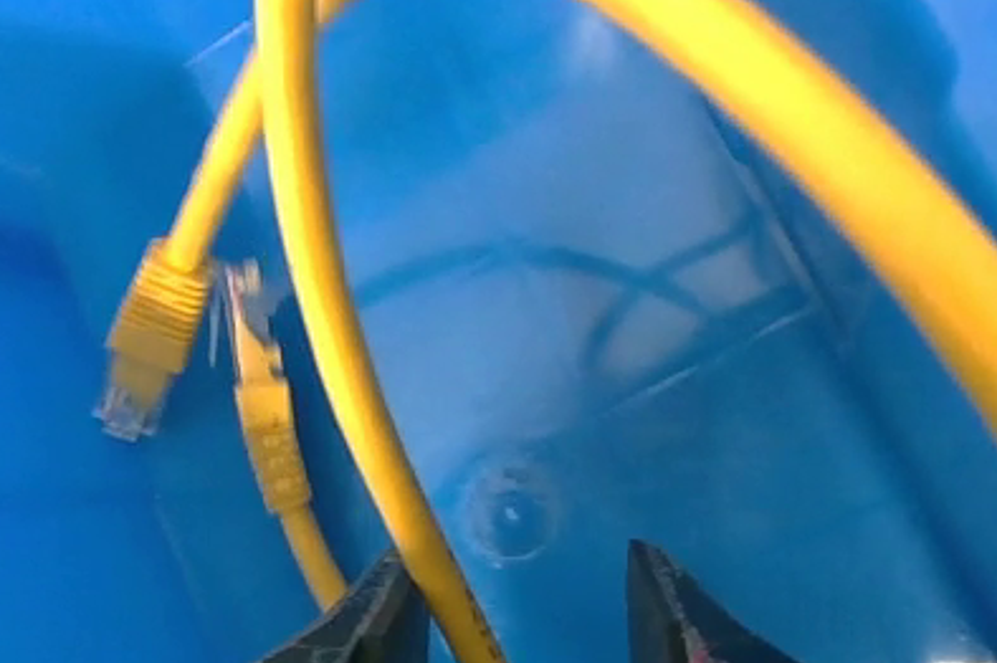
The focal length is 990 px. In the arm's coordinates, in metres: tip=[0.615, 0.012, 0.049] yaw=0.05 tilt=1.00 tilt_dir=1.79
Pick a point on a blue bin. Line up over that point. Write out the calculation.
Blue bin: at (633, 345)
Where the gripper would land: (569, 564)
Gap right in the picture ~ 0.013 m
Gap up in the picture ~ 0.037 m
Picture right, in the arm's axes = (cos(yaw), sin(yaw)) = (cos(0.05), sin(0.05)) = (0.999, 0.050)
Picture up, in the arm's axes = (-sin(yaw), cos(yaw)) = (-0.050, 0.999)
Move = gap right * picture right + gap up * picture up = 0.013 * (0.999, 0.050) + 0.037 * (-0.050, 0.999) = (0.011, 0.038) m
Goal = tip + move = (0.615, 0.012) + (0.011, 0.038) = (0.626, 0.050) m
Distance to move = sqrt(0.011**2 + 0.038**2) = 0.040 m
Lined up before moving (within 0.02 m)? 0.040 >= 0.02, so no
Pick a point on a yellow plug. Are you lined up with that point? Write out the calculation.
Yellow plug: at (150, 337)
Where the gripper would land: (569, 564)
Gap right in the picture ~ -0.071 m
Gap up in the picture ~ 0.041 m
Picture right, in the arm's axes = (cos(yaw), sin(yaw)) = (cos(0.05), sin(0.05)) = (0.999, 0.050)
Picture up, in the arm's axes = (-sin(yaw), cos(yaw)) = (-0.050, 0.999)
Move = gap right * picture right + gap up * picture up = -0.071 * (0.999, 0.050) + 0.041 * (-0.050, 0.999) = (-0.073, 0.037) m
Goal = tip + move = (0.615, 0.012) + (-0.073, 0.037) = (0.542, 0.049) m
Distance to move = sqrt((-0.073)**2 + 0.037**2) = 0.082 m
Lined up (within 0.02 m)? 0.082 >= 0.02, so no
